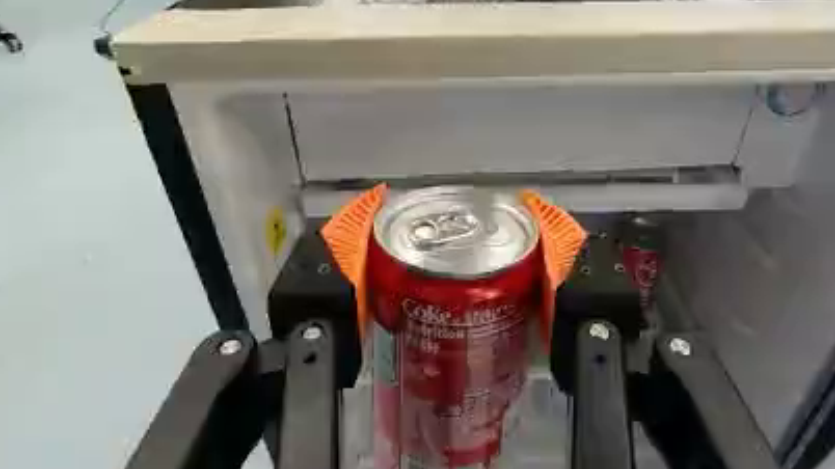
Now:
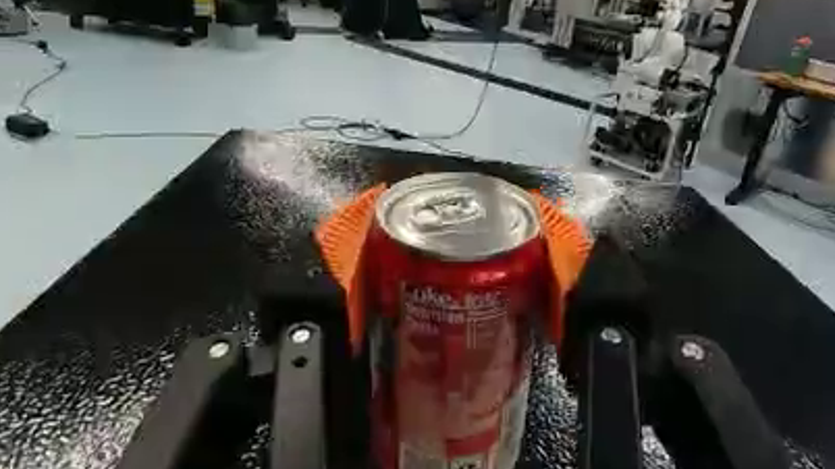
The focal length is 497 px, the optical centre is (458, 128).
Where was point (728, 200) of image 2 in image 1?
hidden
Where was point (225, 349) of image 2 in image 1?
on the gripper
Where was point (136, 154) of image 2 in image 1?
hidden
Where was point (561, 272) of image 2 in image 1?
on the gripper
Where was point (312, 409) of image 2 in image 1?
on the gripper
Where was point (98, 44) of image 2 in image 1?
out of view
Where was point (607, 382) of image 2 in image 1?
on the gripper
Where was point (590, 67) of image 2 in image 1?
out of view
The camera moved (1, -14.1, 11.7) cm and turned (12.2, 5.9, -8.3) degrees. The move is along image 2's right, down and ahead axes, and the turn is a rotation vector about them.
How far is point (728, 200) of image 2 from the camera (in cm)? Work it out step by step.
Same point in image 1: hidden, so can't triangulate
Depth ≈ 274.1 cm
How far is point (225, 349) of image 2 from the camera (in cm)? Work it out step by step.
Same point in image 1: it moves with the camera, so can't triangulate
Depth ≈ 12.3 cm
